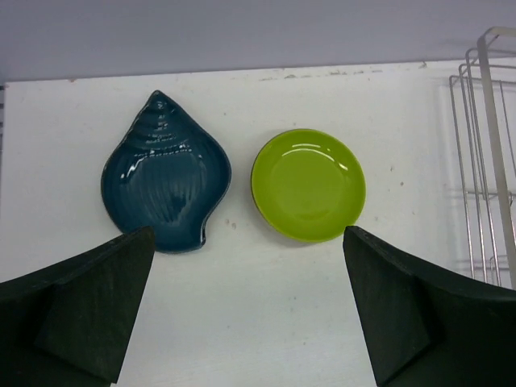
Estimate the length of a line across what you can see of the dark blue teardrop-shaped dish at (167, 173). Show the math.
True size ~ 14.6 cm
Opposite edges: (118, 146), (214, 208)
Apparent size = sqrt((214 - 118)**2 + (208 - 146)**2) = 114 px
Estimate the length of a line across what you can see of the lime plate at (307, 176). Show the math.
True size ~ 15.3 cm
Opposite edges: (269, 223), (346, 147)
Apparent size = sqrt((346 - 269)**2 + (223 - 147)**2) = 108 px
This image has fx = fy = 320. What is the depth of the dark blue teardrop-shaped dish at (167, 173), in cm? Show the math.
Distance from the camera = focal length * true size / apparent size = 320 * 14.6 / 114 = 41.0 cm
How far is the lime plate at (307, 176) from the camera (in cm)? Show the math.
Distance from the camera = focal length * true size / apparent size = 320 * 15.3 / 108 = 45.3 cm
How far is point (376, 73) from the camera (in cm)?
51.4
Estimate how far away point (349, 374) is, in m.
0.407
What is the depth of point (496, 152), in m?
0.473
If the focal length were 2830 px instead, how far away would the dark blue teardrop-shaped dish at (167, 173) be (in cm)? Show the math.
Distance from the camera = focal length * true size / apparent size = 2830 * 14.6 / 114 = 362.4 cm
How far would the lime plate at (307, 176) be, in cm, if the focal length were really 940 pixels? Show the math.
Distance from the camera = focal length * true size / apparent size = 940 * 15.3 / 108 = 133.2 cm
